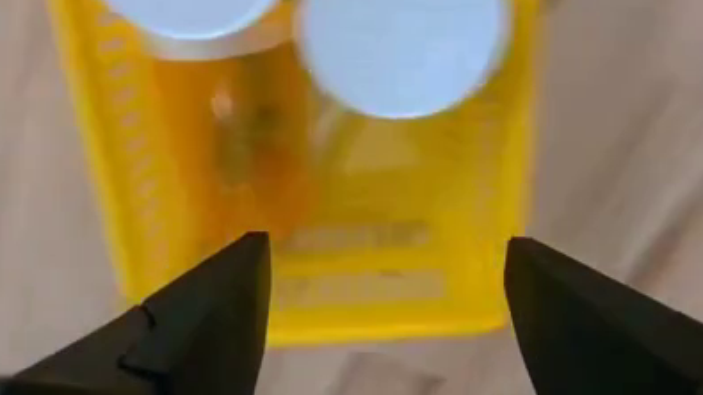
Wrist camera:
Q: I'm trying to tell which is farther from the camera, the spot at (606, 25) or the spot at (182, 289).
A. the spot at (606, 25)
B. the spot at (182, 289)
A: A
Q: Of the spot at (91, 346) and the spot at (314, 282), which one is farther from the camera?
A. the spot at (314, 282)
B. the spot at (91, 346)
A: A
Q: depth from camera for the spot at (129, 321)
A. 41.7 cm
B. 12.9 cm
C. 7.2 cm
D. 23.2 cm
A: C
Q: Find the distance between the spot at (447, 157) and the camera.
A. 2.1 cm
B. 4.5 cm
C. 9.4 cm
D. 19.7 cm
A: D
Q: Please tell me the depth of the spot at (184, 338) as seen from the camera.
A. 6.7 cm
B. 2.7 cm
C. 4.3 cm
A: A
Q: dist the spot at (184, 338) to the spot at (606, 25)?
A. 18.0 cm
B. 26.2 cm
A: A
